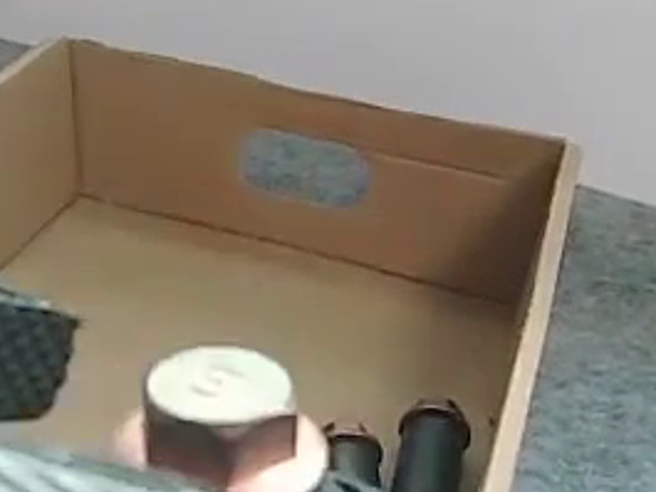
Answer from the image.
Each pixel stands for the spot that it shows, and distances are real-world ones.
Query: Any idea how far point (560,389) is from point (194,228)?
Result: around 14.5 cm
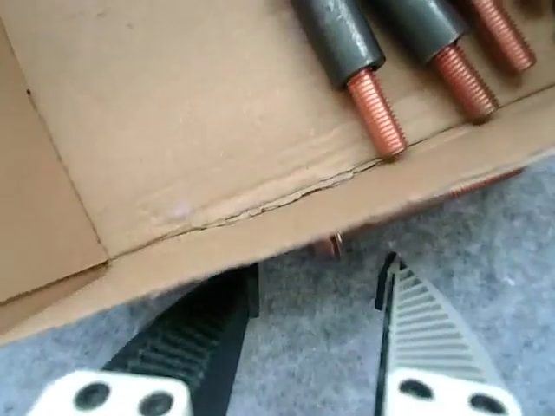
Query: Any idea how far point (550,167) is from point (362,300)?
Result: around 7.4 cm
